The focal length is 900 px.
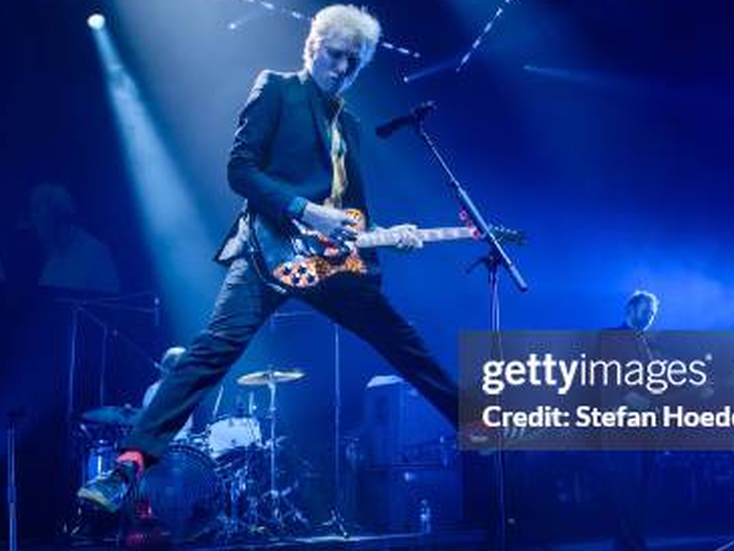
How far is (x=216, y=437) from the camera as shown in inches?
313

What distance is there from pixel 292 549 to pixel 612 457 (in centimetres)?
264

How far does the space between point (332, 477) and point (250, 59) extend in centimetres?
460

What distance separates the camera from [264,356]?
34.1 feet

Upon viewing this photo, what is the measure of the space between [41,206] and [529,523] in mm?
5930

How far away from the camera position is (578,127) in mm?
11150

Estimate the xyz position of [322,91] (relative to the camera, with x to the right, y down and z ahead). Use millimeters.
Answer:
(-184, -765, 3719)

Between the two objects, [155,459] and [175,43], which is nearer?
[155,459]

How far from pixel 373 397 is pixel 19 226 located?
392cm

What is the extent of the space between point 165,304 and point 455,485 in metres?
3.58

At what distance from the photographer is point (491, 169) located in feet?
36.8

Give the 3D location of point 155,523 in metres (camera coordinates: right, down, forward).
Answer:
(-1.66, 1.95, 7.07)

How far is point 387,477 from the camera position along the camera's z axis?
885 cm

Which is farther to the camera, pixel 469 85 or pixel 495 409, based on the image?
pixel 469 85

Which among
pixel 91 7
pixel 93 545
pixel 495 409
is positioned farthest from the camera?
pixel 91 7

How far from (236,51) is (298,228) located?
21.7ft

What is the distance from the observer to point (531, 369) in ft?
33.3

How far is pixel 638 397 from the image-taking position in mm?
7005

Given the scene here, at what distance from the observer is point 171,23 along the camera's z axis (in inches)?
351

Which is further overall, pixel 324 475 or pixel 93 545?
pixel 324 475

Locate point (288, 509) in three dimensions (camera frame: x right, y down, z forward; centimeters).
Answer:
(-74, 221, 854)

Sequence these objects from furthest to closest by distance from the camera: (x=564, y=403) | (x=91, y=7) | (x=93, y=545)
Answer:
(x=564, y=403), (x=91, y=7), (x=93, y=545)

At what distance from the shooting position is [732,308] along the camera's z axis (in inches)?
510
